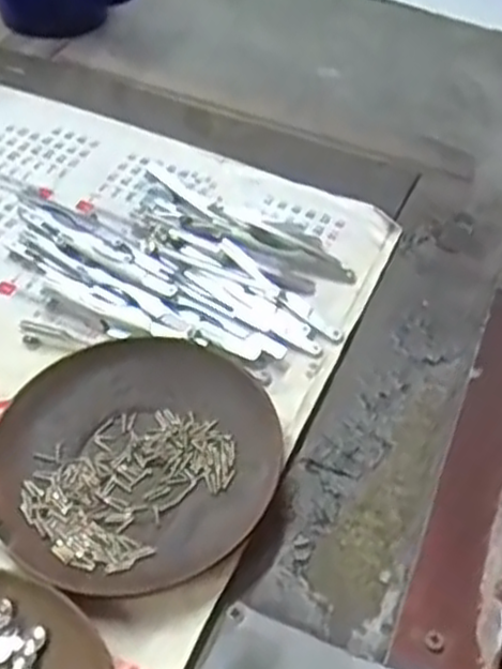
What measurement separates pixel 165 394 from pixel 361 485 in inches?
3.70

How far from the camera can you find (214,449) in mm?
339

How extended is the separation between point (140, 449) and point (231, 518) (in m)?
0.05

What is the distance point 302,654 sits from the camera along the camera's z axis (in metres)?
0.29

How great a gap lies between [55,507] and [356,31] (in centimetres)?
44.4

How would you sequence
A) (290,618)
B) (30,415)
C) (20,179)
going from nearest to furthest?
(290,618) → (30,415) → (20,179)

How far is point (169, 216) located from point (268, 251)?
59 millimetres

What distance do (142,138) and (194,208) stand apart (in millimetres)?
81

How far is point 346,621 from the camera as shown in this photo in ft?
1.00

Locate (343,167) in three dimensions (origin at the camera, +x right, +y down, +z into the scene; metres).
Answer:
(0.058, -0.106, 0.497)

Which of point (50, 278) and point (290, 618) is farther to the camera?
point (50, 278)

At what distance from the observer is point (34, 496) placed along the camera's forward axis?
0.32 m

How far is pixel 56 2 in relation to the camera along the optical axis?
56.3 centimetres

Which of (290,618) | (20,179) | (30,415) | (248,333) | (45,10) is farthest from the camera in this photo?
(45,10)

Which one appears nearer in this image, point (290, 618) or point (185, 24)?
point (290, 618)

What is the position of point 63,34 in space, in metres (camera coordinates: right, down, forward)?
(-0.139, -0.223, 0.582)

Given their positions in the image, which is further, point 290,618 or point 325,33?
point 325,33

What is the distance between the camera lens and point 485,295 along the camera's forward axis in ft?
1.36

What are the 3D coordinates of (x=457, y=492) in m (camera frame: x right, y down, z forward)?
(0.089, 0.068, 0.346)

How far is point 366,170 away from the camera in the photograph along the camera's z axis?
1.621 feet

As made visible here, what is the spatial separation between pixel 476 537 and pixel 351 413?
7.5 cm

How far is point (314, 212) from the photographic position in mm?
456

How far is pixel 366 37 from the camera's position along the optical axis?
597mm
